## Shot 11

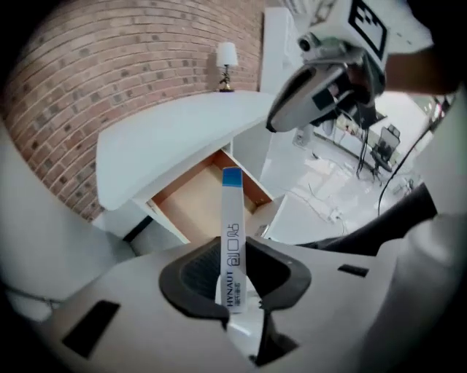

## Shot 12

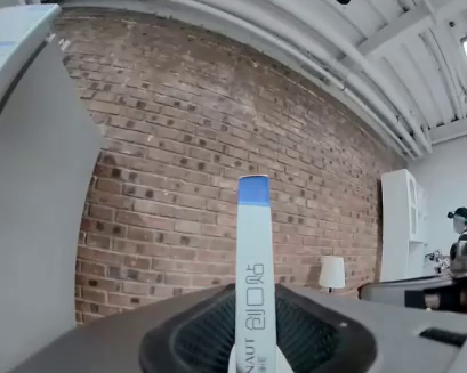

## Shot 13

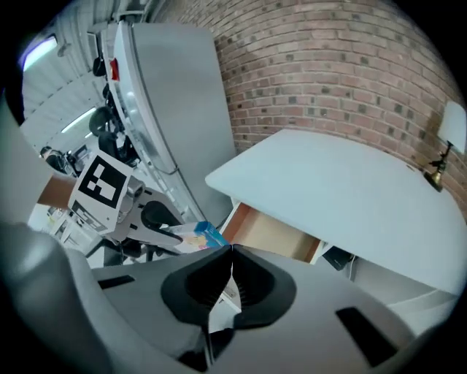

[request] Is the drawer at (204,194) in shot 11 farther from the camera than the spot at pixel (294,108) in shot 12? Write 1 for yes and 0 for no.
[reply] 0
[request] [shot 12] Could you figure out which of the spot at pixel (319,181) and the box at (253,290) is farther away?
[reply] spot at pixel (319,181)
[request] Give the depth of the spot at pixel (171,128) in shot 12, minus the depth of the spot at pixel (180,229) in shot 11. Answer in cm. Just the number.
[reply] 43.3
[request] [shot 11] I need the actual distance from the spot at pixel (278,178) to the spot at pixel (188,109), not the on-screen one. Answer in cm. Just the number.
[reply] 108.2
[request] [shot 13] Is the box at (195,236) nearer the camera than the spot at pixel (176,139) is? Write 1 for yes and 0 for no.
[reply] 1
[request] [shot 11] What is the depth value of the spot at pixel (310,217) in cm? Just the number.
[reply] 90.6
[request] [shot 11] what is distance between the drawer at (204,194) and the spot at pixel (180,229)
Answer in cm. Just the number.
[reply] 14.3
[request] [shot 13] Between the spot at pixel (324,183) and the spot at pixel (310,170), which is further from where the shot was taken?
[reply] spot at pixel (310,170)
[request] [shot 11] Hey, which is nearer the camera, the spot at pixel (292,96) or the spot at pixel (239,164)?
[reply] spot at pixel (292,96)
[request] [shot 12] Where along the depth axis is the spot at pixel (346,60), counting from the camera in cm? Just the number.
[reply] 95.3
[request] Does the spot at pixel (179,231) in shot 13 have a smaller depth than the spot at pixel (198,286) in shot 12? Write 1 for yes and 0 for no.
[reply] 1
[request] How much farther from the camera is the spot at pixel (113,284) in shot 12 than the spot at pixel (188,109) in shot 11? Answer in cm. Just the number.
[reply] 21.1
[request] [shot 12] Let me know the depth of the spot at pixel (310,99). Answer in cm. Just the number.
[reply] 114.2
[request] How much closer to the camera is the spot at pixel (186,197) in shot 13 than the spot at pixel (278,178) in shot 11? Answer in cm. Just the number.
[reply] 54.0
